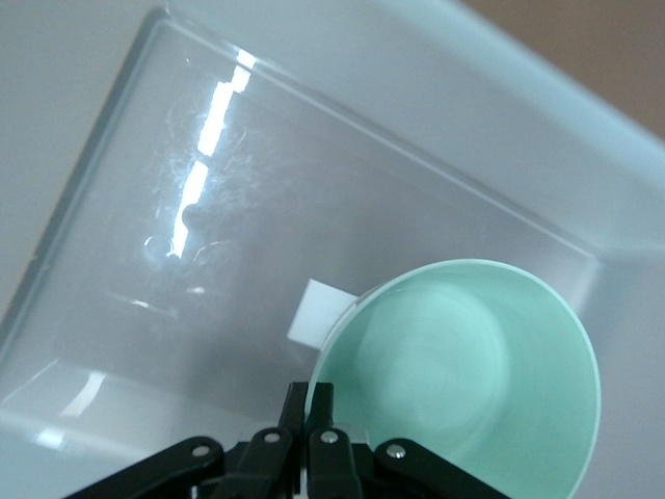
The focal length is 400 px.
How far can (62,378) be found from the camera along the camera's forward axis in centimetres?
21.1

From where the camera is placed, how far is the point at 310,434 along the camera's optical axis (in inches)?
5.02

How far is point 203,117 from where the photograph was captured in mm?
210

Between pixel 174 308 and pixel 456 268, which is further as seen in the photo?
pixel 174 308

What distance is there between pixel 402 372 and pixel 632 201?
0.663ft

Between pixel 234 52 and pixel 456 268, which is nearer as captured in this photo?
pixel 456 268

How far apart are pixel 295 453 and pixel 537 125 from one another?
242 mm

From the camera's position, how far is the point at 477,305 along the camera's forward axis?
21.8 cm

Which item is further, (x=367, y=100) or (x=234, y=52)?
(x=367, y=100)

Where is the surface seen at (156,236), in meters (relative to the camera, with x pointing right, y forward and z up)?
(-0.095, 0.213, 0.009)

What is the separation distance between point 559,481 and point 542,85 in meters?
0.224

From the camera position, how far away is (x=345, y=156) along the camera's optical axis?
9.07 inches

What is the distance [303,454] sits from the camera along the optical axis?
13.2 cm

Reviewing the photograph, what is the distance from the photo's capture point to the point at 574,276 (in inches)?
10.61

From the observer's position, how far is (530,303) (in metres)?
0.189

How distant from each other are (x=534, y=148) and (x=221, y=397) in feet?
0.808

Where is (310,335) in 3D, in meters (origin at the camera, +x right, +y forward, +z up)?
(-0.015, 0.237, -0.048)

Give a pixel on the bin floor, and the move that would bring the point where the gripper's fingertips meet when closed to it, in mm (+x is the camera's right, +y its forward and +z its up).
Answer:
(208,312), offset (-60, 59, 30)

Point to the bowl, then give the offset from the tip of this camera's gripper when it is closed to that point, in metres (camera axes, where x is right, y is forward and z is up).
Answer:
(468, 384), offset (0.084, 0.059, -0.010)
